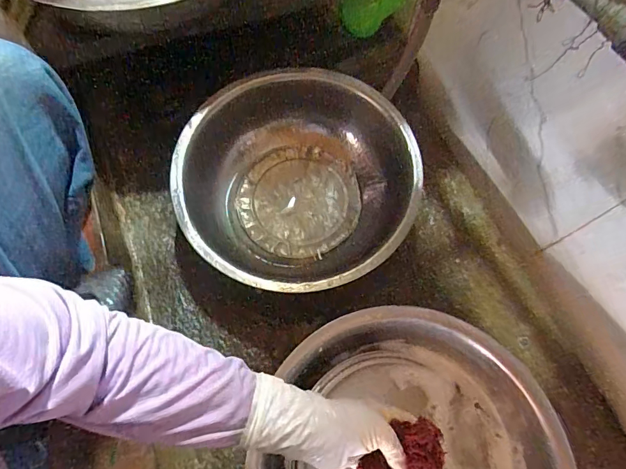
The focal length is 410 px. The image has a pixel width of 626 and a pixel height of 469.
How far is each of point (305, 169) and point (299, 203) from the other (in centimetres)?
9.8

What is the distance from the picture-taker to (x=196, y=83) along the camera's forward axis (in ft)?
2.711

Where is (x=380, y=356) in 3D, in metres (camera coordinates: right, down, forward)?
(0.105, 0.192, 0.645)

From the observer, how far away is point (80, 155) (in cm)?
36.9

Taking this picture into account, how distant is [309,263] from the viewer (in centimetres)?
75.3

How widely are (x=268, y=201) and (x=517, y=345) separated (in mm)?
519

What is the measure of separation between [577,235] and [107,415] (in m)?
0.625

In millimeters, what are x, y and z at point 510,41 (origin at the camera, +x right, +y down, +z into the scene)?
(286, -280, 596)

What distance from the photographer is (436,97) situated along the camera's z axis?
2.534 feet

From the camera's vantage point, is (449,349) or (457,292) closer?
(449,349)

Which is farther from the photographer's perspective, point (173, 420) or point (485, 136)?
point (485, 136)

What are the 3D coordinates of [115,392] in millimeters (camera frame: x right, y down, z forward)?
(-158, 126, 327)

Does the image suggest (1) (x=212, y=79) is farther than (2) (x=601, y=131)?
Yes

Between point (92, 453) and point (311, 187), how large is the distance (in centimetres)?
55.4

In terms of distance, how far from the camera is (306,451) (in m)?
0.384

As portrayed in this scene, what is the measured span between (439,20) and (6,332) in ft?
2.347

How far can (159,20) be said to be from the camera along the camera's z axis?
0.670m

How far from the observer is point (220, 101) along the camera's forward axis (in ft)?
2.455

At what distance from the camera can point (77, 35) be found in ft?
2.283

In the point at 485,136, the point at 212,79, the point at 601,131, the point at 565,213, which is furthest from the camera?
the point at 212,79

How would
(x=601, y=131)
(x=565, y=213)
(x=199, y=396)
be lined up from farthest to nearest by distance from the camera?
(x=565, y=213)
(x=601, y=131)
(x=199, y=396)

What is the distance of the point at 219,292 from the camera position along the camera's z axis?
748mm

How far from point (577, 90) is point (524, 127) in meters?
0.115
